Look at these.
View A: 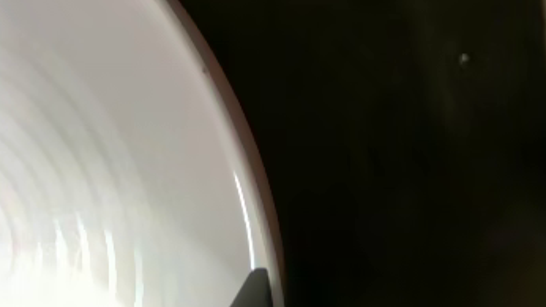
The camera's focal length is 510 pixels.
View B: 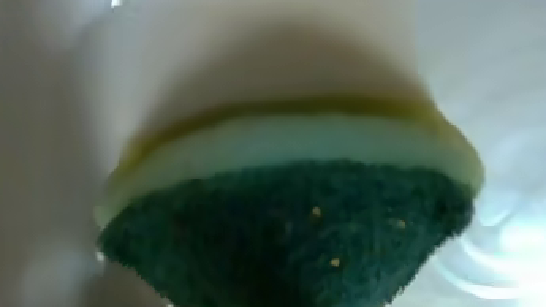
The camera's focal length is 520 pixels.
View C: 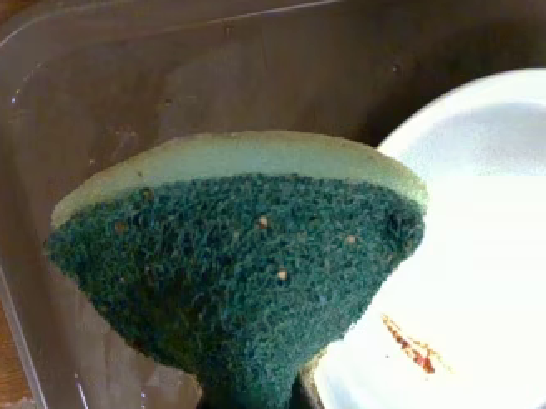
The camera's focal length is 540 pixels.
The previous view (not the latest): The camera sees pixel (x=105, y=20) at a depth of 7.9 cm.
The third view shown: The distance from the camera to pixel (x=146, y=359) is 22.1 cm.
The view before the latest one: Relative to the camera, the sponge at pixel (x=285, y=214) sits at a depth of 7.6 cm.
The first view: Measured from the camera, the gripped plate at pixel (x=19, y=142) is 12.6 cm away.
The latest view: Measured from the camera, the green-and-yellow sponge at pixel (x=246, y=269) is 7.7 cm away.
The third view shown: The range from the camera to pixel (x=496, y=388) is 26.2 cm.
